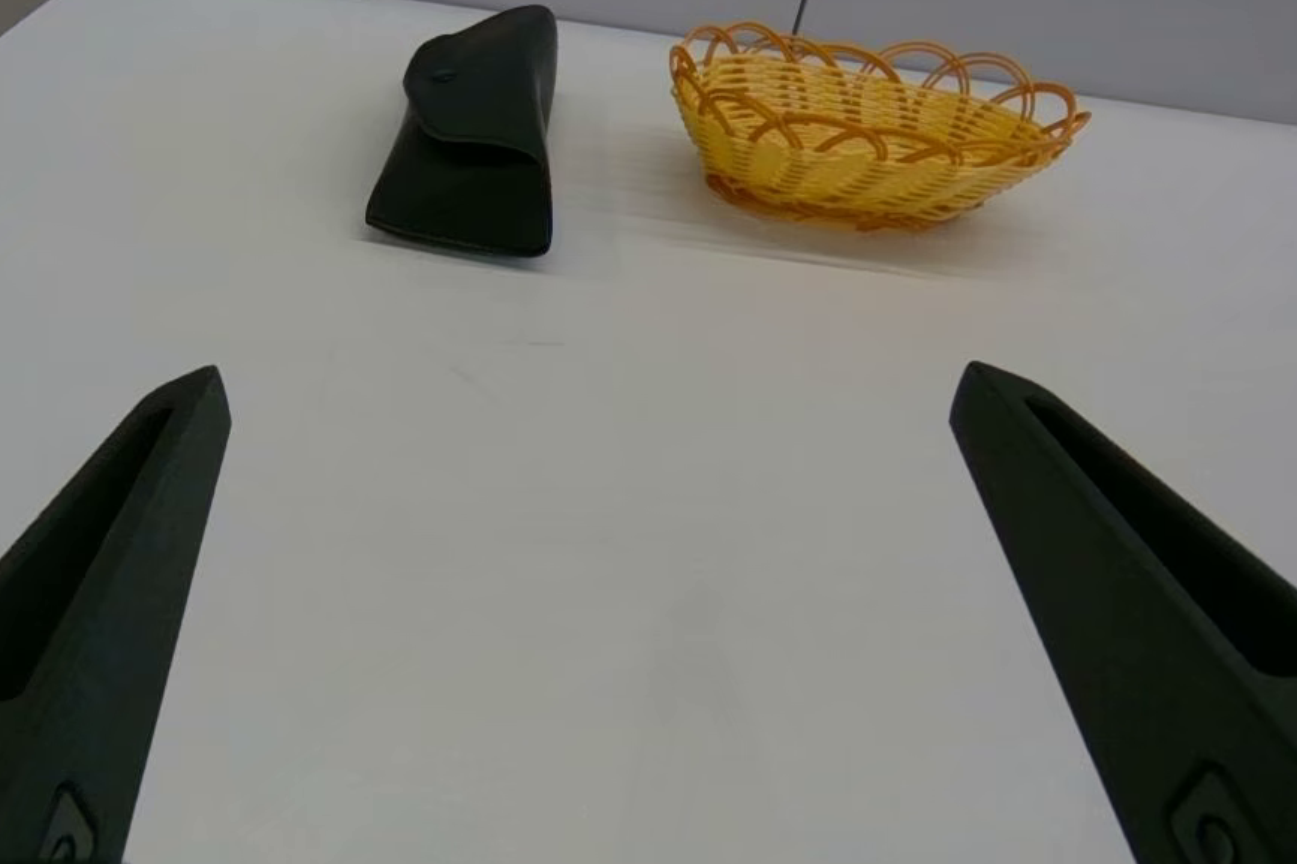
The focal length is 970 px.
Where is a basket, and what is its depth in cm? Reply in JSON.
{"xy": [812, 172], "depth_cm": 38.7}
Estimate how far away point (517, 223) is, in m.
0.36
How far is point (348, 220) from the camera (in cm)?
38.1
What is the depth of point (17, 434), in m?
0.27
